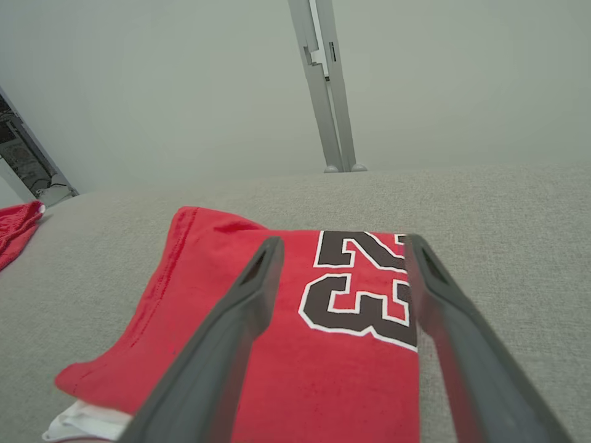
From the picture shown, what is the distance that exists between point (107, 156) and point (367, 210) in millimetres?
998

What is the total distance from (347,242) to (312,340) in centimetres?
8.1

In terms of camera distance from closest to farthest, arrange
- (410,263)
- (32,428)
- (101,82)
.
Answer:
(410,263), (32,428), (101,82)

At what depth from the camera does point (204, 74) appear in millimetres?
731

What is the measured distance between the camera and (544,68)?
0.478 meters

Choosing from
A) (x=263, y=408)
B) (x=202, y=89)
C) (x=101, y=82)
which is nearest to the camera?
(x=263, y=408)

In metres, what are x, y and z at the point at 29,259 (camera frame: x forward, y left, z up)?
(0.440, 0.356, -0.051)

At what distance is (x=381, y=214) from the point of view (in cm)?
31.1

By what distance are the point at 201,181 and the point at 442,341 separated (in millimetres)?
948

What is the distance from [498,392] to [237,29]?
2.445 ft

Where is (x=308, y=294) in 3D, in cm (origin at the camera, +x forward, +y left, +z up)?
(19.6, -0.9, -4.7)

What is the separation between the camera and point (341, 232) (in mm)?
233

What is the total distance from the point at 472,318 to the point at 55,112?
1252 millimetres

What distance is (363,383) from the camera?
0.494 ft

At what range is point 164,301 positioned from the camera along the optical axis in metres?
0.246

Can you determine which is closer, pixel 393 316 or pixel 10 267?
pixel 393 316

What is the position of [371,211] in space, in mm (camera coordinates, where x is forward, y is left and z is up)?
(320, -82, 11)

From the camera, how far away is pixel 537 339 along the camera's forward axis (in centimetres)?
16.9

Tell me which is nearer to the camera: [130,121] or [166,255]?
[166,255]

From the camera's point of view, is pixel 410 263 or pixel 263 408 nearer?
pixel 410 263

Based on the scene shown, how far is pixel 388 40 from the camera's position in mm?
547

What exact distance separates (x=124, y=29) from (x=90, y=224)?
0.521 m

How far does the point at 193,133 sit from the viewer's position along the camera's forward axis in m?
0.850
